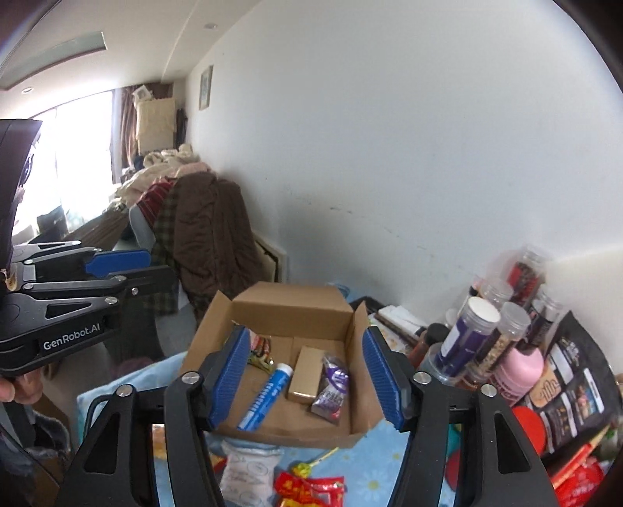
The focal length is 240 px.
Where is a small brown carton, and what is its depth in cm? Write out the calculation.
Location: (306, 374)
Endpoints: (293, 372), (321, 379)
Apparent span = √((321 − 293)² + (379 − 372)²) = 29 px
Actual span ≈ 4.6 cm
Distance = focal length × actual span ÷ apparent span = 240 × 4.6 ÷ 29 = 38.1 cm
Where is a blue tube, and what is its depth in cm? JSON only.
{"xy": [267, 394], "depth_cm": 33.8}
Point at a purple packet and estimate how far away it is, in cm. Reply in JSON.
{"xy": [333, 386], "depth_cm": 34.5}
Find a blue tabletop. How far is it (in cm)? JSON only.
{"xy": [374, 464], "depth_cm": 26.2}
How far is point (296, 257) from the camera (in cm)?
95.5
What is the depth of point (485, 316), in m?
0.246
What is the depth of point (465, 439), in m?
0.054
